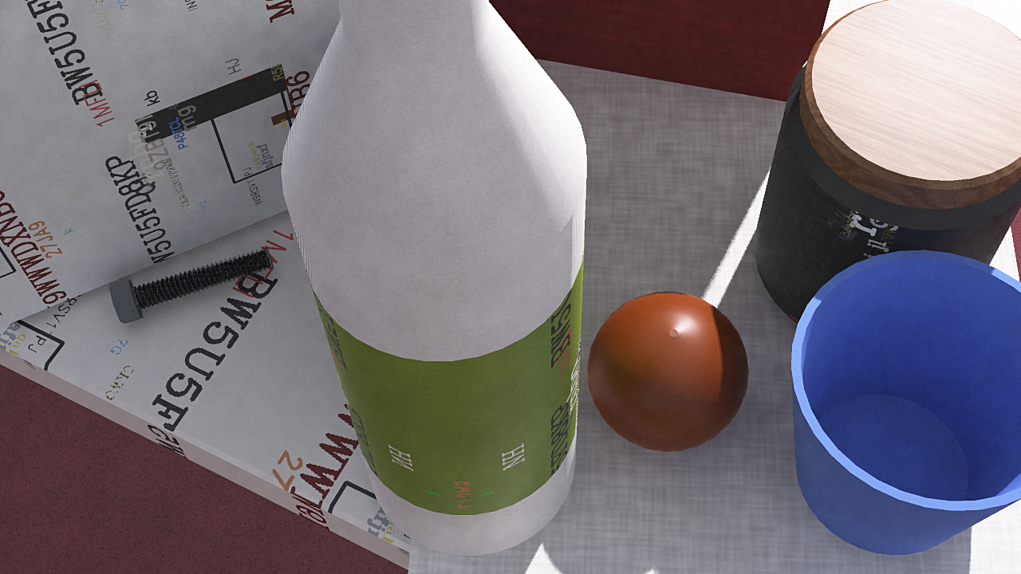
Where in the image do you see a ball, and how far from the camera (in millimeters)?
(668, 371), 452 millimeters

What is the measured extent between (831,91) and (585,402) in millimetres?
147

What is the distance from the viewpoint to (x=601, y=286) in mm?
531

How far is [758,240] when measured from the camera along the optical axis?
0.520m

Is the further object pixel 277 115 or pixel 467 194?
pixel 277 115

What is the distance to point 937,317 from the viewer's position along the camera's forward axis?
46.3cm

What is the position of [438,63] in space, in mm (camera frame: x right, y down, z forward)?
(-15, -47, 281)

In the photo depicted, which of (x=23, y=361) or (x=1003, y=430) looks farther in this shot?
(x=23, y=361)

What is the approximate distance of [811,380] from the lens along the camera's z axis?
46.3 centimetres

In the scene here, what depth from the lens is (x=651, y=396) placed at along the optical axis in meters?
0.454

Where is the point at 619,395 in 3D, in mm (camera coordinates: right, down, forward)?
(37, 37, 460)

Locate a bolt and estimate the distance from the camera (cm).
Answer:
(177, 285), 52.7 cm

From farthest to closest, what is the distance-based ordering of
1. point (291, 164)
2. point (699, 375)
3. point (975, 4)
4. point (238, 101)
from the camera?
point (975, 4)
point (238, 101)
point (699, 375)
point (291, 164)

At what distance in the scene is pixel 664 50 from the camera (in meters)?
0.565

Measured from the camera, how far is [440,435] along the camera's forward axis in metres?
0.388

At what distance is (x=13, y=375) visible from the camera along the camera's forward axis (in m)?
1.511

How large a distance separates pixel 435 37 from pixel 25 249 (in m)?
0.280

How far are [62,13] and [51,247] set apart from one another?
0.115 m

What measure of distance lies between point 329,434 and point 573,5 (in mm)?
201
